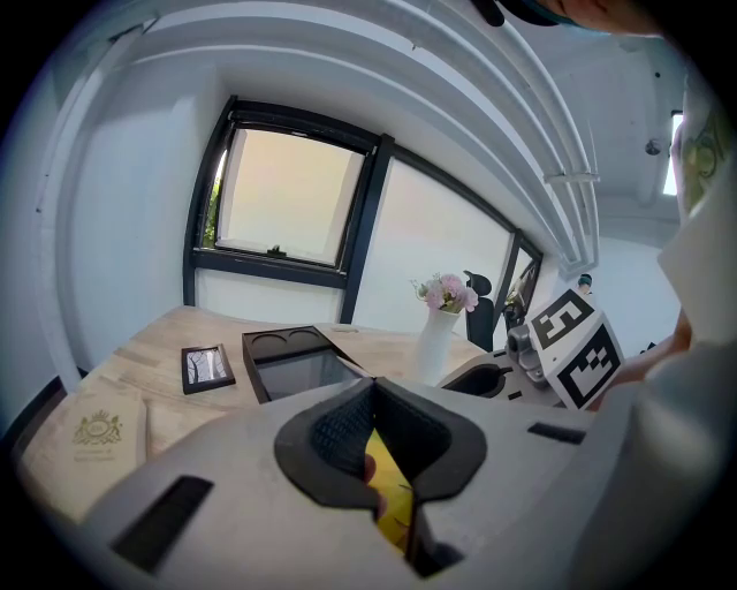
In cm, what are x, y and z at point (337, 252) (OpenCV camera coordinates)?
(-21.2, -27.2, 110.5)

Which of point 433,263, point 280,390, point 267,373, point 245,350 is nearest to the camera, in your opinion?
point 280,390

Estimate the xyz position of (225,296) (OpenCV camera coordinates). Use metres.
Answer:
(-0.805, 0.012, 0.802)

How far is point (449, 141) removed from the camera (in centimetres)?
71.4

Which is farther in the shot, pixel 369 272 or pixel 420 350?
pixel 369 272

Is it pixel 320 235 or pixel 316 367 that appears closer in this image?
pixel 316 367

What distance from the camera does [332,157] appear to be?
88.3 centimetres

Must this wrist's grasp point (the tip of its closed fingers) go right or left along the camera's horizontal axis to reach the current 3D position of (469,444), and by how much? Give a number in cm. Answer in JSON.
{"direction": "right", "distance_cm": 2.5}

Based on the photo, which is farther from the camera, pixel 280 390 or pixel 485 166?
pixel 485 166

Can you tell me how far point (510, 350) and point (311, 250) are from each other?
1117 mm

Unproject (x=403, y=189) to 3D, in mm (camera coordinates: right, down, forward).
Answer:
(215, -685, 1025)

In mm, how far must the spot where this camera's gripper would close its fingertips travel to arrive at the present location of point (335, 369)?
295

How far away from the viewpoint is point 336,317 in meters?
1.058

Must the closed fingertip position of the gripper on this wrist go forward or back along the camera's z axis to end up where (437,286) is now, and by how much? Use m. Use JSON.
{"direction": "forward", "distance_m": 0.245}

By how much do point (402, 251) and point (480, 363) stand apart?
103.1 cm

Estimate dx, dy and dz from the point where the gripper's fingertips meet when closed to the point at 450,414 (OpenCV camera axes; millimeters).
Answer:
(24, -6, -52)

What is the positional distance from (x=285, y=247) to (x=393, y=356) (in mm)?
907

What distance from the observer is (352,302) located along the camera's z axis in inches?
40.11

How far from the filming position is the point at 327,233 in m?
1.064

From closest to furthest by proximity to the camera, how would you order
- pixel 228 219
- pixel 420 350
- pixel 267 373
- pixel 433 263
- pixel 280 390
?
pixel 280 390 < pixel 267 373 < pixel 420 350 < pixel 228 219 < pixel 433 263

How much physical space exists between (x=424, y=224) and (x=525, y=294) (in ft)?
7.128

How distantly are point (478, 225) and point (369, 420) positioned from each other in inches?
67.91

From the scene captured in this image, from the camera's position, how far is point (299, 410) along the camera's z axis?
2.49 inches

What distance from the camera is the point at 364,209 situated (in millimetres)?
894

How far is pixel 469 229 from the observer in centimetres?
131.5

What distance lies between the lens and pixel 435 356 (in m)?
0.404

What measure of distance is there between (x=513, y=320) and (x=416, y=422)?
163.5 centimetres
